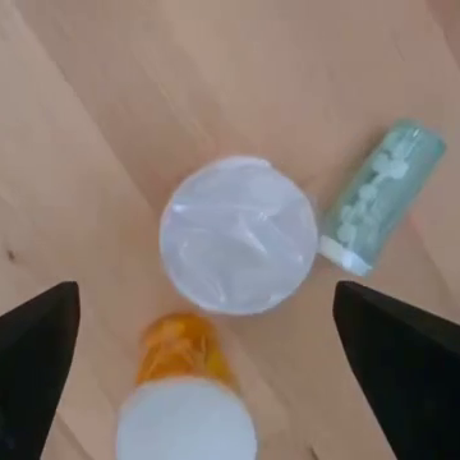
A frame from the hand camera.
> To list the wide white cap at (237,251) after the green-tinted bottle at (377,192) when naming things across the image from one edge to the other, which edge, right or left, do you begin at?
a. left b. right
b.
> To move the view from the narrower cap at (185,391) over to the green-tinted bottle at (377,192), should the camera pan left or right?
a. right b. left
a.
